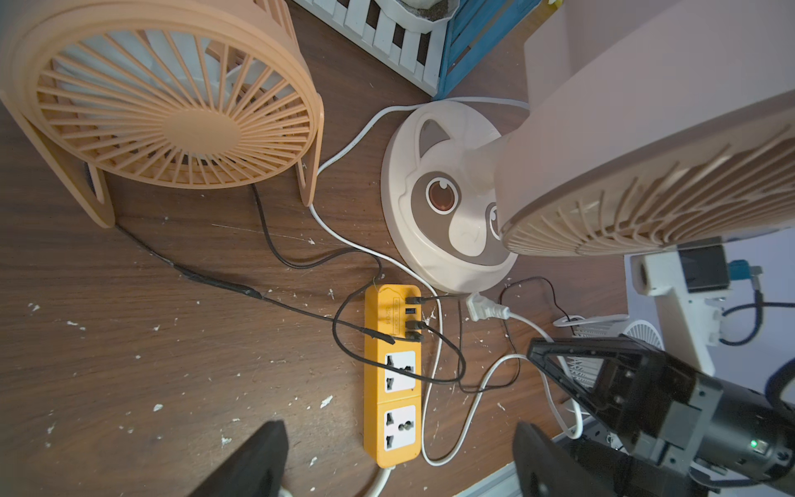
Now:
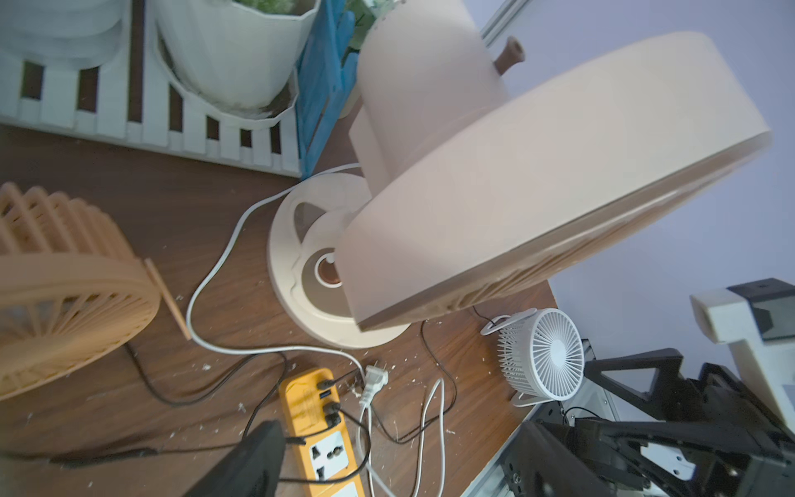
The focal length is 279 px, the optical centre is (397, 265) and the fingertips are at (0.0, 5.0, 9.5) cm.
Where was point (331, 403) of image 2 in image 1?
[414, 321]
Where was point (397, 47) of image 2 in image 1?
out of view
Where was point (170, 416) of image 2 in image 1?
[272, 272]
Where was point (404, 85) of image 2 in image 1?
out of view
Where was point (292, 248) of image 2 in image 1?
[411, 159]
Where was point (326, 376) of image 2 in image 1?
[415, 293]
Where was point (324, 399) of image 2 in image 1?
[409, 316]
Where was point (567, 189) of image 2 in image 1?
out of view
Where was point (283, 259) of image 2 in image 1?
[400, 166]
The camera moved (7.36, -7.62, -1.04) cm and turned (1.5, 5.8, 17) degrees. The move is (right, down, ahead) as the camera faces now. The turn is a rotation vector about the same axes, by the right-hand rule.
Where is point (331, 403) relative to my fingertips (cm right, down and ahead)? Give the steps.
Same point in image 1: (414, 321)
Lens distortion: small, but non-square pixels can throw off triangulation
Depth by eye: about 28.2 cm
Right of the camera: about -6.6 cm
Down from the camera: about 13.0 cm
From the fingertips = (right, down, depth) - fingertips = (-6.6, 13.0, 28.2) - (0.0, 5.0, 9.5) = (-6.6, 8.0, 18.7) cm
Would closing now pinch that exact spot? no
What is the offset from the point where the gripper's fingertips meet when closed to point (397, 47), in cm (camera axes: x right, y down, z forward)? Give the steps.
Same point in image 1: out of view, so can't triangulate
Depth by eye: about 17.2 cm
Right of the camera: about 0.0 cm
Down from the camera: about -12.6 cm
From the fingertips = (right, down, depth) - fingertips = (0.0, -12.6, 17.2) - (0.0, 5.0, 9.5) = (0.0, -17.6, 7.7) cm
Would closing now pinch that exact spot? no
